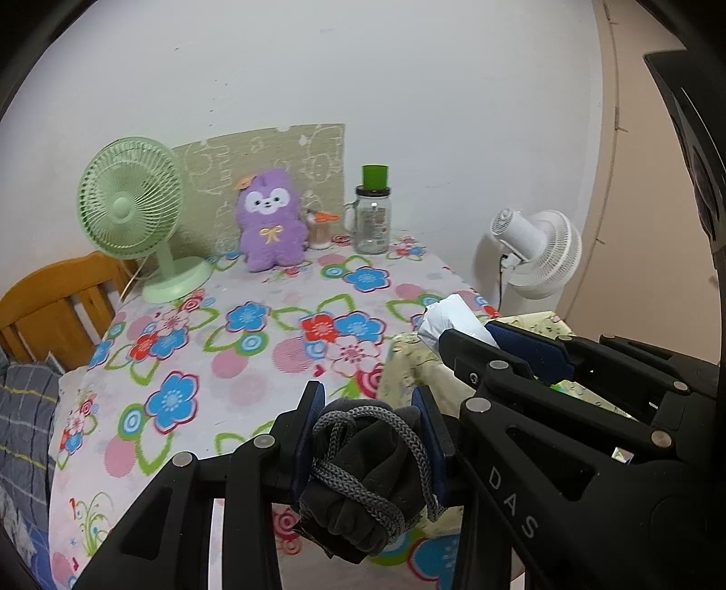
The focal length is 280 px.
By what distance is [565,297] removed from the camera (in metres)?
1.094

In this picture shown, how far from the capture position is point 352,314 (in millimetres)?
418

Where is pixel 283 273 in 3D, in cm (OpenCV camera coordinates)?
(-16.1, -8.5, 52.2)

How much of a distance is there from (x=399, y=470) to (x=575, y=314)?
4.513 ft

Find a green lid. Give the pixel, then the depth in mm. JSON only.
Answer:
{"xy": [375, 178], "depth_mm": 500}

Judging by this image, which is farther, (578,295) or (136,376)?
(578,295)

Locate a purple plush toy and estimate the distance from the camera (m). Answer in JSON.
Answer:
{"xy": [269, 220], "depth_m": 0.498}

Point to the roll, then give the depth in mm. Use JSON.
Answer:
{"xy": [448, 320], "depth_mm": 138}

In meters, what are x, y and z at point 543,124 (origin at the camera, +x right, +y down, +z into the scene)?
(0.601, -0.653, 0.630)

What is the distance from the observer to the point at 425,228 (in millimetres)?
755

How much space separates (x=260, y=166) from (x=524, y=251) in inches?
28.21

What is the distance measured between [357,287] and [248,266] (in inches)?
9.07

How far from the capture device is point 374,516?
6.8 cm

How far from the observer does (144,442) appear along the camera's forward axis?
0.220 meters

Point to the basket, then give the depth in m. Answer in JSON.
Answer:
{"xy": [408, 368], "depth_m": 0.202}

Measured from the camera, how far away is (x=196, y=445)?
23.2cm

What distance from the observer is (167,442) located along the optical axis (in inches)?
8.95

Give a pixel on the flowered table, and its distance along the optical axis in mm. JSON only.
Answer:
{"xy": [254, 354], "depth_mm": 345}

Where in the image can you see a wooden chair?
[49,304]

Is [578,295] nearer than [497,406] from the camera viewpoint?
No

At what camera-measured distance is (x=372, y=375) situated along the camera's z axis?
323 millimetres

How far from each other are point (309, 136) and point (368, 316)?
0.439 meters

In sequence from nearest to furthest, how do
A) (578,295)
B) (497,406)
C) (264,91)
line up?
(497,406)
(264,91)
(578,295)
